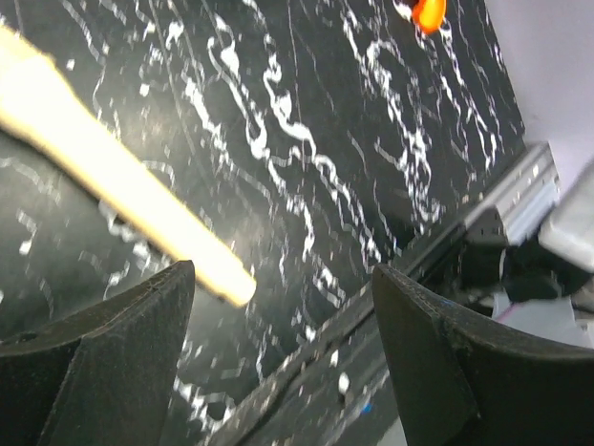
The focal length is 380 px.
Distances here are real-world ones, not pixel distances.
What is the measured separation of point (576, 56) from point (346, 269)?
1.483 ft

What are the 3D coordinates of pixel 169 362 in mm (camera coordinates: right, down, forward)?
(-41, 45, 119)

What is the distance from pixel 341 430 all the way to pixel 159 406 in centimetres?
31.1

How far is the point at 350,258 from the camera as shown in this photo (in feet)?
1.250

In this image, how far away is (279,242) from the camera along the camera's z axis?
0.336m

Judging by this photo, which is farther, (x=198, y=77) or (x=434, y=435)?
(x=198, y=77)

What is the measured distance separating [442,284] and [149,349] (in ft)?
1.386

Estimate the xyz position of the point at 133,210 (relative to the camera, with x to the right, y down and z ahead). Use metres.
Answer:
(-0.107, -0.008, 0.241)

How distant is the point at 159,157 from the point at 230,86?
87 millimetres

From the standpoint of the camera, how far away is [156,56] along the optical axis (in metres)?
0.281

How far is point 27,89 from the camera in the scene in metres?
0.200

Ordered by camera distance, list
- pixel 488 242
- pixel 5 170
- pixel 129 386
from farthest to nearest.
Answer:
pixel 488 242, pixel 5 170, pixel 129 386

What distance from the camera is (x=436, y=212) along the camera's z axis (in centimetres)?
45.9

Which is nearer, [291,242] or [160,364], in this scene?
[160,364]

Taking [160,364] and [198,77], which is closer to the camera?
[160,364]

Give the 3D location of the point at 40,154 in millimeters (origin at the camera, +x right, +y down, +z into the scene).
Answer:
(-168, -45, 238)

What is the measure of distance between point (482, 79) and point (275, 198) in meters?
0.378

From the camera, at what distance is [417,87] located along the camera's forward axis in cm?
44.7

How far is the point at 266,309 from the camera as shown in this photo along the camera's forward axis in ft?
1.073

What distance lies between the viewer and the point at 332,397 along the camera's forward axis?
0.368 m

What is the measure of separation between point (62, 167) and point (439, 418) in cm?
26.1

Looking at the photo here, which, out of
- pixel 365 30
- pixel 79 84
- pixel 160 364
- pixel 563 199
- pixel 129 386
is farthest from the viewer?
pixel 365 30

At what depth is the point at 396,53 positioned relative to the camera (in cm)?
42.8
